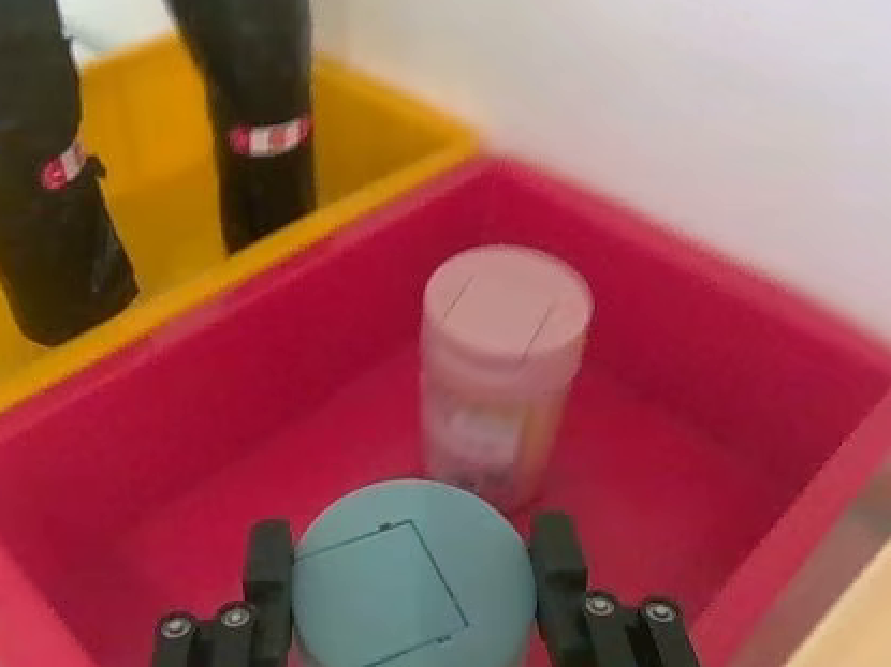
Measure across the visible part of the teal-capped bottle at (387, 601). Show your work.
True span ≈ 4.3 cm
Edges: (293, 601), (535, 601)
Apparent span = 535 - 293 = 242 px
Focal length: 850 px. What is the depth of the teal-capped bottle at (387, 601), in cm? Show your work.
Distance from the camera = focal length · true span / apparent span = 850 · 4.3 / 242 = 15.1 cm
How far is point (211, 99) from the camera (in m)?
0.315
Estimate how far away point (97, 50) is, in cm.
54.8
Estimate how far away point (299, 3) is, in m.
0.294
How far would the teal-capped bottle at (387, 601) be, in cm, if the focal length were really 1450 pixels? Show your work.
Distance from the camera = focal length · true span / apparent span = 1450 · 4.3 / 242 = 25.8 cm
